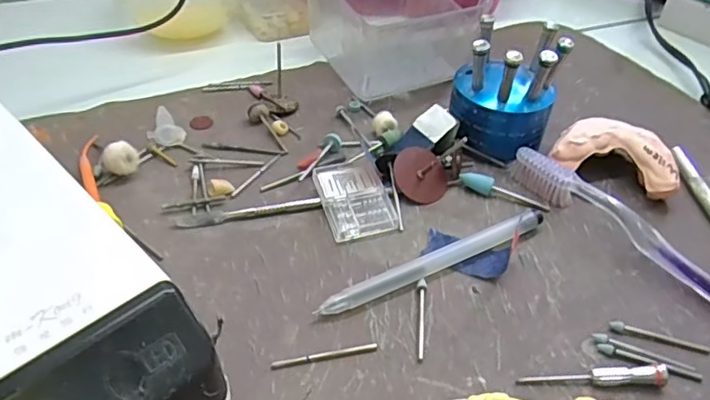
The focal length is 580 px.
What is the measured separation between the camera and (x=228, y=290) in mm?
263

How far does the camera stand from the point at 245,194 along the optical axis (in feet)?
1.017

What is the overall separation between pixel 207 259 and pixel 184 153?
8.2 cm

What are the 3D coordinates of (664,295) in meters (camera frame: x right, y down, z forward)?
(0.147, 0.045, 0.275)

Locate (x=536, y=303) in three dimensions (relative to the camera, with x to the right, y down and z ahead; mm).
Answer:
(83, 47, 267)

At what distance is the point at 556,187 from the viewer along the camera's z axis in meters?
0.313

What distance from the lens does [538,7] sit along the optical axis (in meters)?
0.569

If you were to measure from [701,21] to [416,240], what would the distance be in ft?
1.145

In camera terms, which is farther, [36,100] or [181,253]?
[36,100]

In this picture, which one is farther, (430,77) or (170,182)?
(430,77)

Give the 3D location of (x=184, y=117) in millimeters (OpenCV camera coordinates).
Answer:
(-106, -51, 361)

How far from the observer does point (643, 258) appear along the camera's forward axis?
0.287 metres

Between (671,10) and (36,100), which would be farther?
(671,10)

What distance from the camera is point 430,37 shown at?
36.4 cm

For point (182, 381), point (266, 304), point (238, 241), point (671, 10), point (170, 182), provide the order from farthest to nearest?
point (671, 10)
point (170, 182)
point (238, 241)
point (266, 304)
point (182, 381)

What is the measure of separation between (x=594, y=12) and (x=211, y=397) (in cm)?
52.2

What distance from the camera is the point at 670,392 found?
0.775ft

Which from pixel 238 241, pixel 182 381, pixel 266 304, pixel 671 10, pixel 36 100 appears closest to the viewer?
pixel 182 381

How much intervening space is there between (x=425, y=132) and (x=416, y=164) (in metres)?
0.025

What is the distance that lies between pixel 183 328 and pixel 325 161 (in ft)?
0.546

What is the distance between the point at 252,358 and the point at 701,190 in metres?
0.262

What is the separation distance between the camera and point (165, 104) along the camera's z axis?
0.369 m

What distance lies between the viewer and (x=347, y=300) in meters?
0.255
